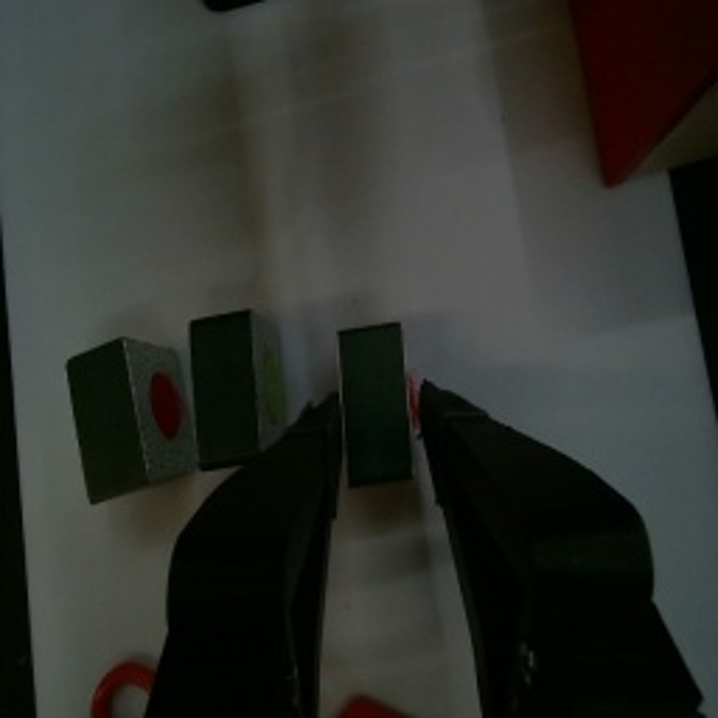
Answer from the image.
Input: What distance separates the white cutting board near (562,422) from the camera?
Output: 164 mm
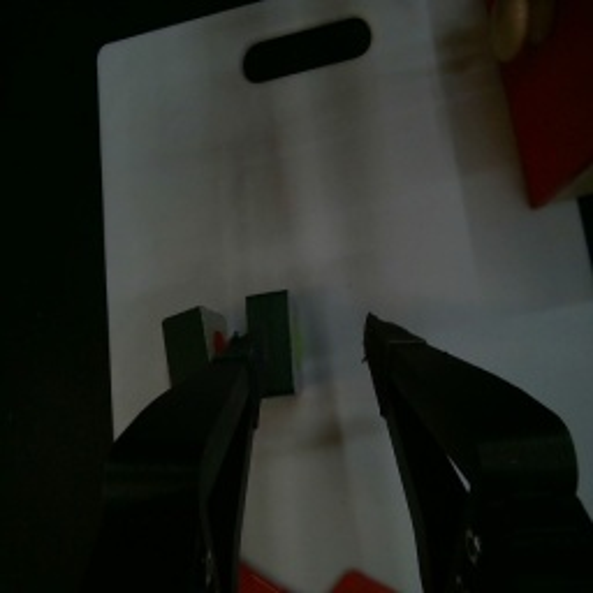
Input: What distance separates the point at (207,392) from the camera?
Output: 93 mm
